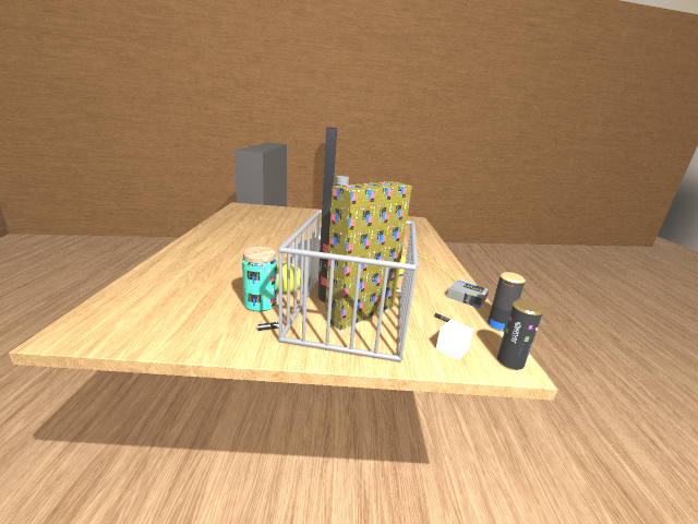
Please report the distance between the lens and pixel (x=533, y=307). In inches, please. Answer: 25 in
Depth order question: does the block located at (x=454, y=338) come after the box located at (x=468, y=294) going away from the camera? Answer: nope
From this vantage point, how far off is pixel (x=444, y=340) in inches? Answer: 27 in
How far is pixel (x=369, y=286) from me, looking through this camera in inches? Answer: 30 in
